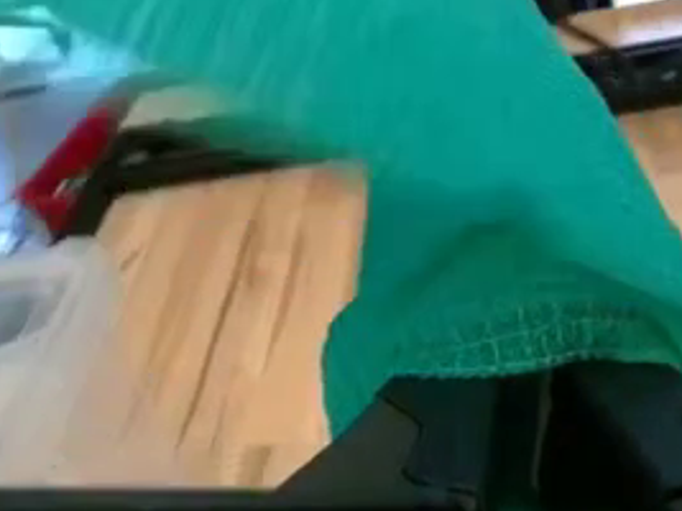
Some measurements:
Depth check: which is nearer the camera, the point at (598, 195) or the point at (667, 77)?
the point at (598, 195)
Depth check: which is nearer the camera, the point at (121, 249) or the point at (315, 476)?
the point at (315, 476)
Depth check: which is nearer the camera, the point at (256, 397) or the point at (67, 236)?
the point at (256, 397)
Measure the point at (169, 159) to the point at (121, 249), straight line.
approx. 10.2 centimeters
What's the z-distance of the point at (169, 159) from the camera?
approx. 75.4 centimeters
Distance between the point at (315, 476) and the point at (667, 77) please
approx. 63.1 centimeters
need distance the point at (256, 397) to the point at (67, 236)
approx. 27.9 centimeters
